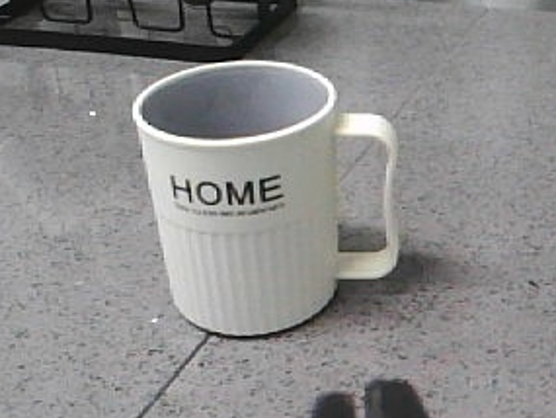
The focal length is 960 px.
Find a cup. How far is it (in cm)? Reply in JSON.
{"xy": [258, 188], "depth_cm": 37.2}
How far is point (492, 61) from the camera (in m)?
0.663
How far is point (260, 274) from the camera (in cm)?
39.5
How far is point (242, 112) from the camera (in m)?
0.429
